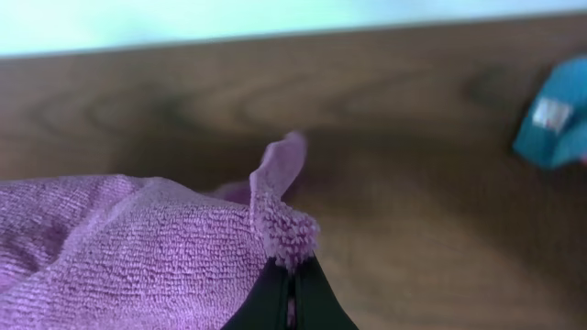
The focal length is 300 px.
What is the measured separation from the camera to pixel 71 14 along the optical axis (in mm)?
379

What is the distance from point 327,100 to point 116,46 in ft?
1.026

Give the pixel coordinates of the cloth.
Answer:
(138, 247)

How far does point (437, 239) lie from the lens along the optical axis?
0.829 feet

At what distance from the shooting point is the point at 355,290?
0.823ft

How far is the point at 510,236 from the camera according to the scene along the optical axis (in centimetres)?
24.4

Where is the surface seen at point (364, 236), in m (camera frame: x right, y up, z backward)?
(0.066, -0.065, -0.265)

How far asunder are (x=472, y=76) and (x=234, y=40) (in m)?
0.275

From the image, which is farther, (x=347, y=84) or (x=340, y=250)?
(x=347, y=84)

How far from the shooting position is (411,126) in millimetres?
293

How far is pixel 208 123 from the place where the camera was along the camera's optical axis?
33.8 cm

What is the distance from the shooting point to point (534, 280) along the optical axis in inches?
9.05

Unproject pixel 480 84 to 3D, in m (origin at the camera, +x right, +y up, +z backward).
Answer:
(0.189, 0.079, -0.295)

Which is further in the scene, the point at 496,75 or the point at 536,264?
the point at 496,75

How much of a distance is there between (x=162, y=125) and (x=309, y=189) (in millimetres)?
192

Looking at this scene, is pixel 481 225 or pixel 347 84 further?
pixel 347 84

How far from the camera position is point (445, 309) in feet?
0.768

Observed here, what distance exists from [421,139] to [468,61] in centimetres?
10.3
